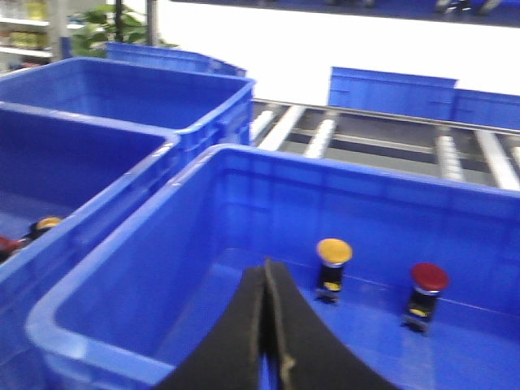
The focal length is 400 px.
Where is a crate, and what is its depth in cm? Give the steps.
Location: (410, 95)
Opposite edges: (329, 85), (452, 100)
Apparent size = √((452 - 329)² + (100 - 85)²) = 124 px
True size ≈ 41.3 cm
Distance from the camera = focal length × true size / apparent size = 400 × 41.3 / 124 = 133.2 cm
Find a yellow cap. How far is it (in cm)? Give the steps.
Location: (335, 251)
Opposite edges: (318, 251), (352, 251)
Apparent size = 352 - 318 = 34 px
True size ≈ 3.9 cm
Distance from the camera = focal length × true size / apparent size = 400 × 3.9 / 34 = 45.9 cm
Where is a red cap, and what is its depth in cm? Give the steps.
Location: (431, 276)
Opposite edges: (412, 277), (448, 277)
Apparent size = 448 - 412 = 36 px
True size ≈ 3.7 cm
Distance from the camera = focal length × true size / apparent size = 400 × 3.7 / 36 = 41.1 cm
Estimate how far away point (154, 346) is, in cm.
41.7
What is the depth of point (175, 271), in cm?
43.4
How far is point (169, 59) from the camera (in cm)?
150.2
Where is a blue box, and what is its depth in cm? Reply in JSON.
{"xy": [125, 317], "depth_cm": 35.0}
